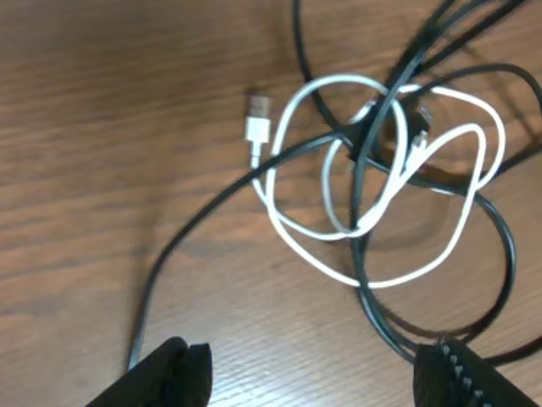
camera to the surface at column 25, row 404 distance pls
248 mm from the camera.

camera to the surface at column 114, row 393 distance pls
72 mm from the camera.

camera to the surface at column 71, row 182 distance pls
260 mm from the camera.

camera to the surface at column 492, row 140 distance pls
308 mm from the camera.

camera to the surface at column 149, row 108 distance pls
270 mm from the camera.

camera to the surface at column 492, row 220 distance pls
303 mm from the camera.

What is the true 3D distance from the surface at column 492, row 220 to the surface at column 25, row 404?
Roughly 292 mm in a straight line.

